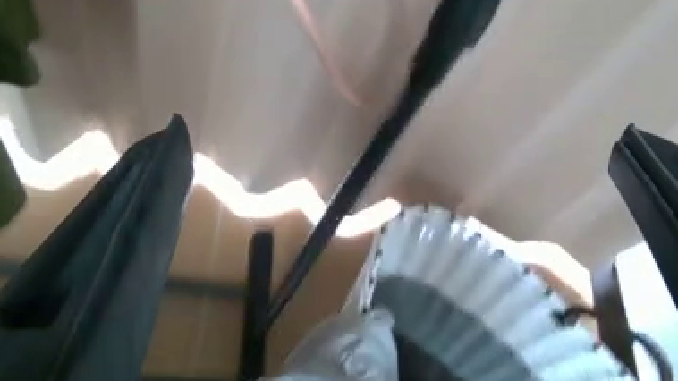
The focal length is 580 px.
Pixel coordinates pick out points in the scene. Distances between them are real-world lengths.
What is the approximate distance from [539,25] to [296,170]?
1.495 ft

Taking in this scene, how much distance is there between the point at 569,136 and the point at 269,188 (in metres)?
0.509

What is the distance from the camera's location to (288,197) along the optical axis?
104.0cm

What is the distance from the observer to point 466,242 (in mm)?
669

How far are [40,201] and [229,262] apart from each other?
312mm

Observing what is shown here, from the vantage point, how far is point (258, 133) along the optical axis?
2.864 feet

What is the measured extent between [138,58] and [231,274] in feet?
1.292

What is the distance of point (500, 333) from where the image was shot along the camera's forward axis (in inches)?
28.35

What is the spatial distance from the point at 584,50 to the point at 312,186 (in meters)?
0.493

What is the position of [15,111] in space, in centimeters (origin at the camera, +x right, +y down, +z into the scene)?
(-46.6, -11.4, 84.0)

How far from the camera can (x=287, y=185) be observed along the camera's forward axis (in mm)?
1002

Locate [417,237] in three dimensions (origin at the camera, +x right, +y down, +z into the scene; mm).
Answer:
(90, 53, 653)

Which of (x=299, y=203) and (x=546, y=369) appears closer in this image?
(x=546, y=369)

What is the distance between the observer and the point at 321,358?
546 mm

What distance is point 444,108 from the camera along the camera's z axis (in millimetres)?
847

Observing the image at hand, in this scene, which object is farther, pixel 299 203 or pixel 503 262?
pixel 299 203

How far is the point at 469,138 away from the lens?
92.8cm

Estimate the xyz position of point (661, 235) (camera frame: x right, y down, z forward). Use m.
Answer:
(0.078, 0.011, 0.136)

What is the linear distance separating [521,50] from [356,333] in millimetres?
423

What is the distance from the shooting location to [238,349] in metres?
0.924
